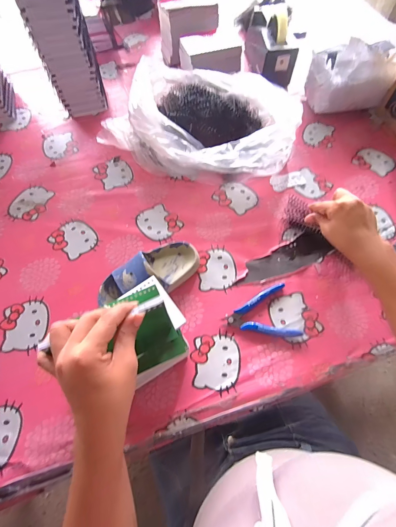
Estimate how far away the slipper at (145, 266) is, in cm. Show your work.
Edge pixels: (99, 288), (199, 261)
Actual size parallel to the image plane ≈ 16.6 cm
Size in the image = √((199 − 99)² + (288 − 261)²) = 104 px
Focal length ≈ 280 px
Distance from the camera = focal length × actual size ÷ size in the image = 280 × 16.6 ÷ 104 = 44.7 cm
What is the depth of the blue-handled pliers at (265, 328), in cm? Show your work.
Edge pixels: (225, 318), (303, 334)
Actual size parallel to the image plane ≈ 12.6 cm
Size in the image = √((303 − 225)² + (334 − 318)²) = 80 px
Distance from the camera = focal length × actual size ÷ size in the image = 280 × 12.6 ÷ 80 = 44.1 cm
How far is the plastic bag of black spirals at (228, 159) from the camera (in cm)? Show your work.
Edge pixels: (104, 120), (292, 150)
Actual size parallel to the image plane ≈ 39.3 cm
Size in the image = √((292 − 104)² + (150 − 120)²) = 190 px
Distance from the camera = focal length × actual size ÷ size in the image = 280 × 39.3 ÷ 190 = 57.9 cm
